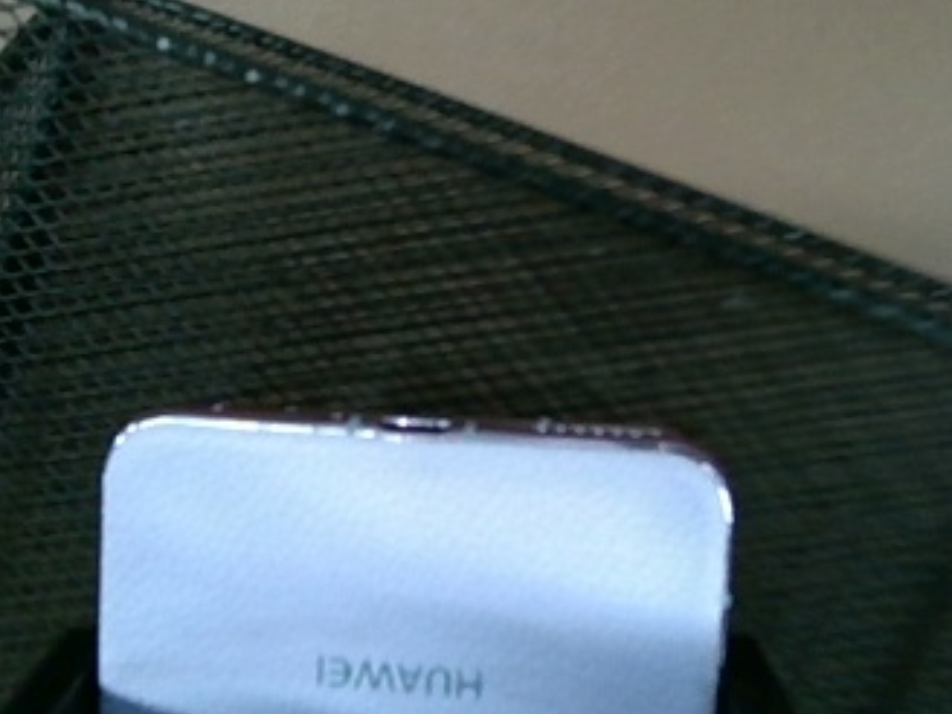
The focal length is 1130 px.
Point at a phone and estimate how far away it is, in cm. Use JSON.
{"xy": [413, 651], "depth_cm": 13.2}
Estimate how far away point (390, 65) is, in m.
0.21
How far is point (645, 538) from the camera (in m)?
0.13
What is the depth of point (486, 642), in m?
0.13
